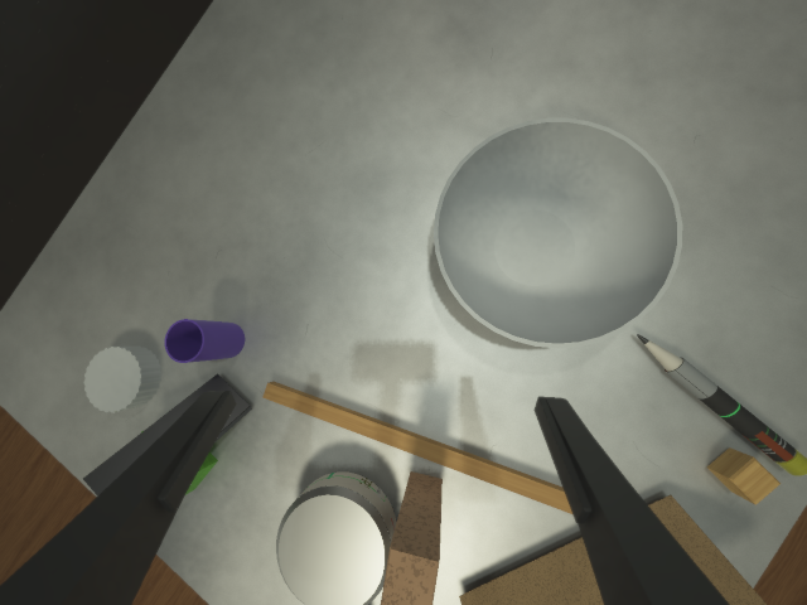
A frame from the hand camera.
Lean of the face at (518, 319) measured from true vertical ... 42°
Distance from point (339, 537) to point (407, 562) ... 9 cm
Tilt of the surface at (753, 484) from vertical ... 90°
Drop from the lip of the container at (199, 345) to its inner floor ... 4 cm
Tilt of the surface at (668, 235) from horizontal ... 79°
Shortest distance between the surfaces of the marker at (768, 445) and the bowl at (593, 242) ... 3 cm
